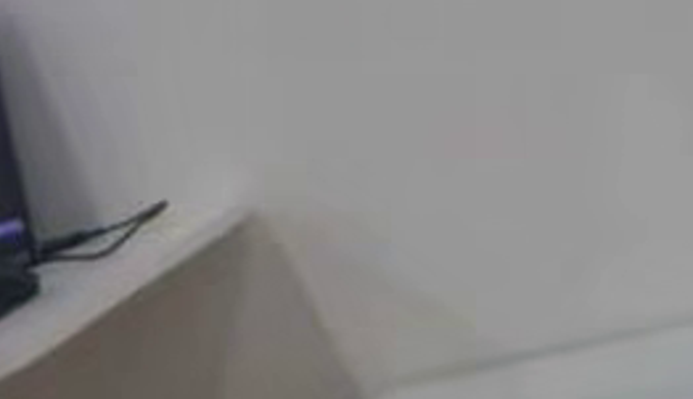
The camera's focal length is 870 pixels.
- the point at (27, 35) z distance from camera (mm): 861
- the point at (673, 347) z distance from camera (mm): 685
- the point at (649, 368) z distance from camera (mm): 665
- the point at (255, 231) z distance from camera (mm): 835
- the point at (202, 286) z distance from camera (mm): 867
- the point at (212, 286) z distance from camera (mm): 864
